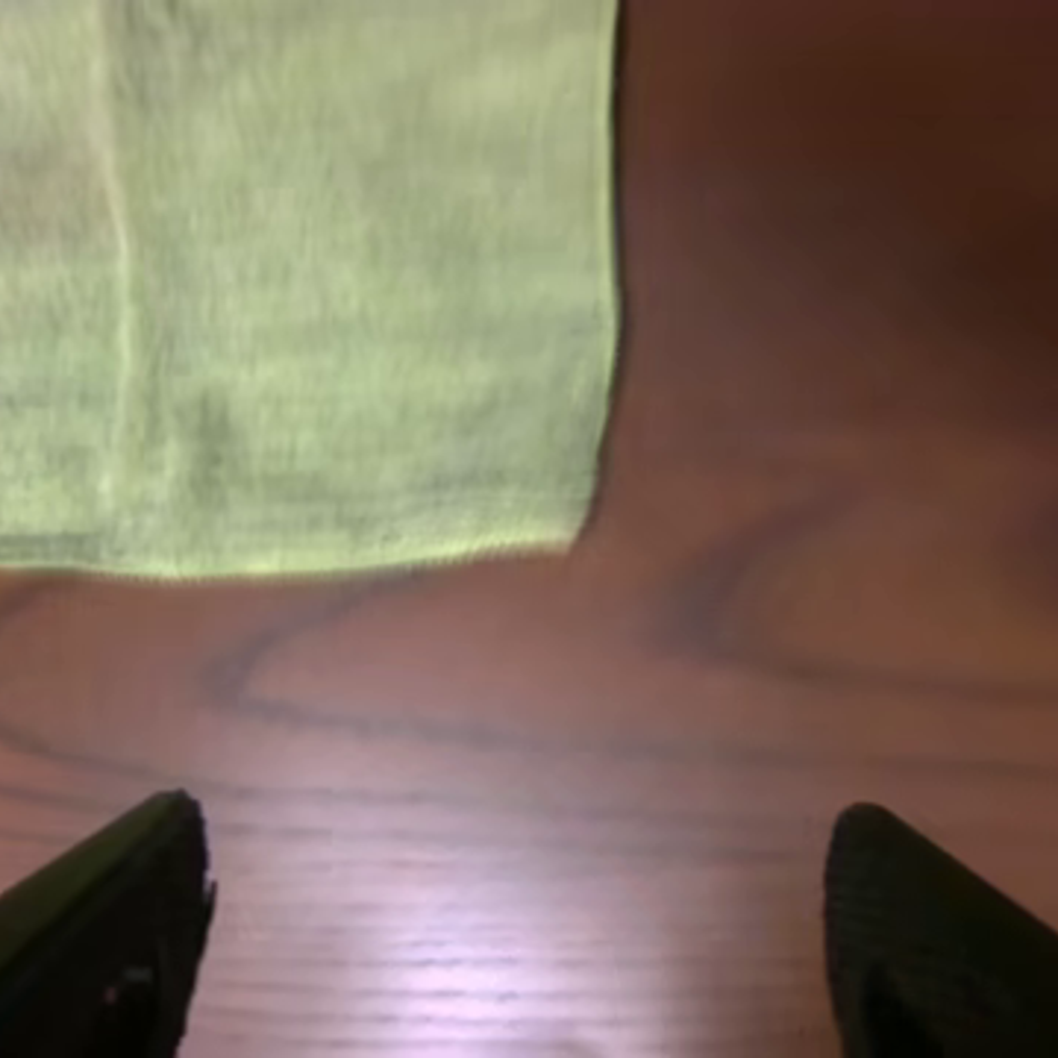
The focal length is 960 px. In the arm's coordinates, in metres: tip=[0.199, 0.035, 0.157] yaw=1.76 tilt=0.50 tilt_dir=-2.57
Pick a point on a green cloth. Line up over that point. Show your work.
Green cloth: at (183, 292)
Going straight down, the gripper lands at: (635, 677)
Error right in the image ≈ -0.133 m
Error up in the image ≈ 0.110 m
Image right, in the arm's axes = (cos(yaw), sin(yaw)) = (cos(1.76), sin(1.76)) = (-0.188, 0.982)
Image up, in the arm's axes = (-sin(yaw), cos(yaw)) = (-0.982, -0.188)
Move = error right × image right + error up × image up = -0.133 × (-0.188, 0.982) + 0.110 × (-0.982, -0.188) = (-0.083, -0.151) m
Target = tip + move = (0.199, 0.035) + (-0.083, -0.151) = (0.116, -0.116) m
Length of the move = √((-0.083)² + (-0.151)²) = 0.172 m
Lined up already (within 0.02 m)? 0.172 ≥ 0.02, so no
